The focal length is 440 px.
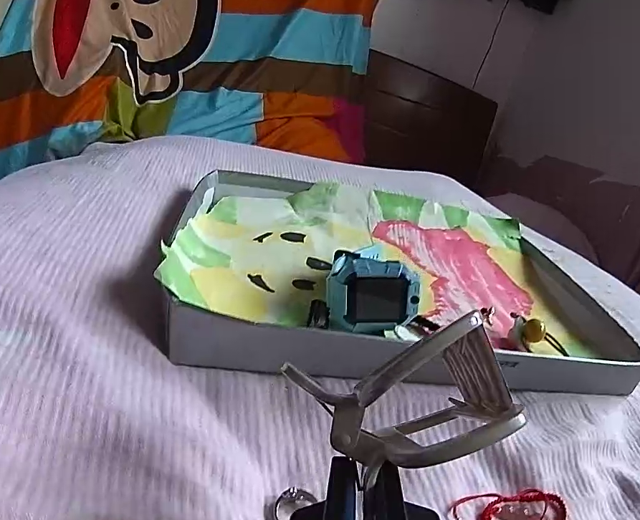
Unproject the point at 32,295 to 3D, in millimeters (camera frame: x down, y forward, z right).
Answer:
(9, 181, -139)

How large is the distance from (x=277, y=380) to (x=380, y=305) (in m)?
0.077

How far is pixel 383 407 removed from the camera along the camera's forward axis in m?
0.213

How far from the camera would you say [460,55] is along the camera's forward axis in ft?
5.534

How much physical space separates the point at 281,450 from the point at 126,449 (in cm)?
7.5

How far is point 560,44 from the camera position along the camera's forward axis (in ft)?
4.980

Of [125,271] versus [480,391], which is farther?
[125,271]

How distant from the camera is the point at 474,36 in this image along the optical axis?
65.56 inches

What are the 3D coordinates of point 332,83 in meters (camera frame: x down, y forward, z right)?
(-0.635, 1.489, 0.031)

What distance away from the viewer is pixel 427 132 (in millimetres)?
1756

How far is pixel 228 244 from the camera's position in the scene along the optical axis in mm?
334

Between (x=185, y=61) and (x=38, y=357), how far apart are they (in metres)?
1.406

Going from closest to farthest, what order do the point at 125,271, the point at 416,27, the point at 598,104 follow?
1. the point at 125,271
2. the point at 598,104
3. the point at 416,27

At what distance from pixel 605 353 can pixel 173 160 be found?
45.7 centimetres

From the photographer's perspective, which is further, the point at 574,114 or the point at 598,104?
the point at 574,114

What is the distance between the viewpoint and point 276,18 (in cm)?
139.2

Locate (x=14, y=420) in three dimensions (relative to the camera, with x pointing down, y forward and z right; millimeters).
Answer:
(49, 122, -110)

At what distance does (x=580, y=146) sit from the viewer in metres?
1.332

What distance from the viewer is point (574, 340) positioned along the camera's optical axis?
33.1 cm

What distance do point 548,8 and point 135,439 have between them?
7.178 feet

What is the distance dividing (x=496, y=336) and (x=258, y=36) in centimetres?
141.2

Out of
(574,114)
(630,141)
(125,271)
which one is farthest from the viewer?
(574,114)

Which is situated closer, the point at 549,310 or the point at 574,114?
the point at 549,310
